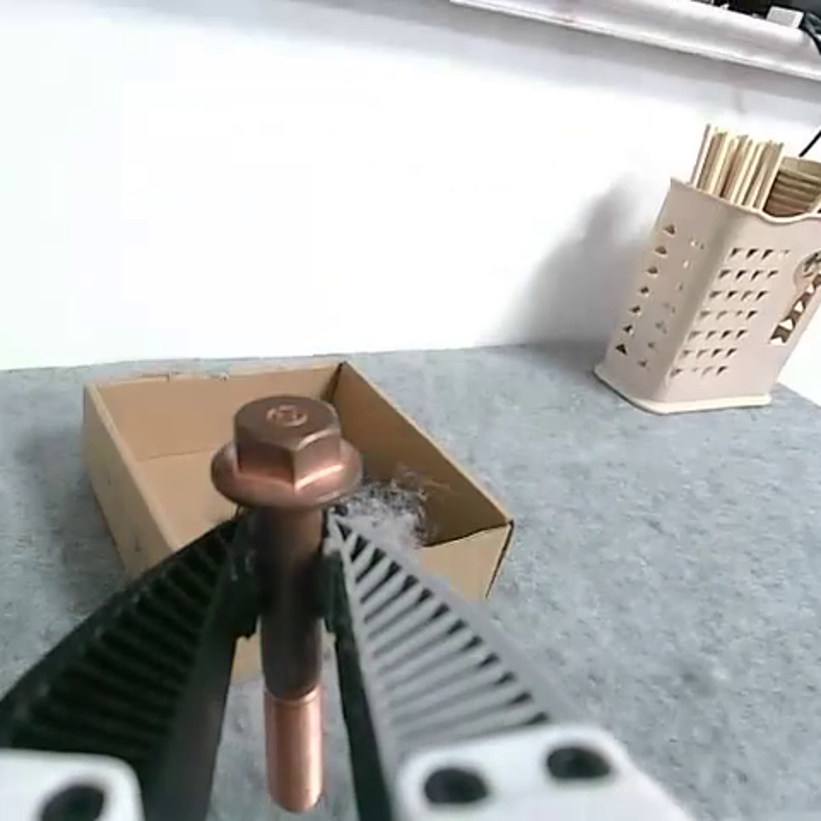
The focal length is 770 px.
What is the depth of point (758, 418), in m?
0.610
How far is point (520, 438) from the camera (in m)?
0.514
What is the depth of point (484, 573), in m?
0.356
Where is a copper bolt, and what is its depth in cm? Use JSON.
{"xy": [288, 567], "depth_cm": 11.4}
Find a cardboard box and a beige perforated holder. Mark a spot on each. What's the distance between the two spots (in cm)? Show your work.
Cardboard box: at (168, 452), depth ≈ 42.1 cm
Beige perforated holder: at (724, 283), depth ≈ 54.3 cm
Gap across the image ≈ 38.4 cm
Depth gap = 54.3 - 42.1 = 12.2 cm
Distance = sqrt(gap across the image^2 + depth gap^2) = sqrt(38.4^2 + 12.2^2) = 40.3 cm
